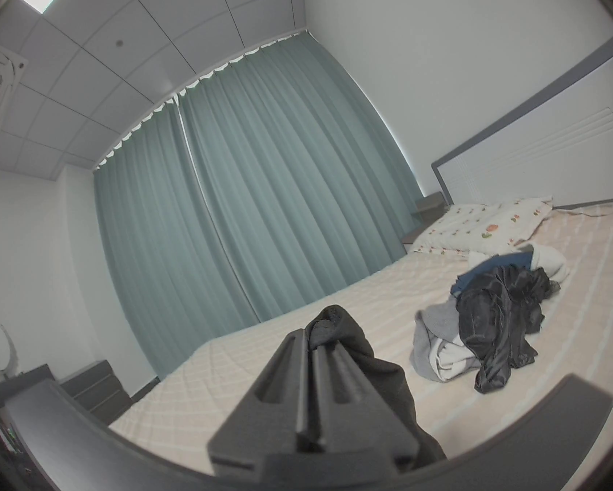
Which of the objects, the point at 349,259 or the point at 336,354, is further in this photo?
the point at 349,259

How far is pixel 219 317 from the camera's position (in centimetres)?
154.3

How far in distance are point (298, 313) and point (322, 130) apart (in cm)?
141.9

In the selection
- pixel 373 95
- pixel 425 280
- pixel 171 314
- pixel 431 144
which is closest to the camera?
pixel 425 280

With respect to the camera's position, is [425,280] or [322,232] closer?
[425,280]

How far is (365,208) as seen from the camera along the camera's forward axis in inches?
57.07

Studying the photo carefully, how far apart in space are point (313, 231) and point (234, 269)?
723 millimetres

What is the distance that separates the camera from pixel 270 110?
142.5 centimetres

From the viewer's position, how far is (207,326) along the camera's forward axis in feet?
5.114

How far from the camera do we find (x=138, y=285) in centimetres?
157.5

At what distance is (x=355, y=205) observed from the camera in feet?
4.758

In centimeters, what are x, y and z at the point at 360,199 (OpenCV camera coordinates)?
(43.2, -36.3, 144.6)

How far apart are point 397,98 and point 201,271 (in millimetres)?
2084

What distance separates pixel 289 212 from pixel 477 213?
124.1 cm

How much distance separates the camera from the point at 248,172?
1.465 meters

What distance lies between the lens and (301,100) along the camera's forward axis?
1409 mm

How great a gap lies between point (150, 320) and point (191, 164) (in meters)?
1.675

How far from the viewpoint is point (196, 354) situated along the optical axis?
3.319 feet

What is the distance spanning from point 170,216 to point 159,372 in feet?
6.039

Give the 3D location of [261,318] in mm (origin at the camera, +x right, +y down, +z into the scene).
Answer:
(-381, 616, 1525)

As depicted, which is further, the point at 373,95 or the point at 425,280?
the point at 373,95

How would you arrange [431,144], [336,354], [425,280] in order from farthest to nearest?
[431,144], [425,280], [336,354]

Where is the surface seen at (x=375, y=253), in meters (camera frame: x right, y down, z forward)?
(0.557, 0.069, 1.464)
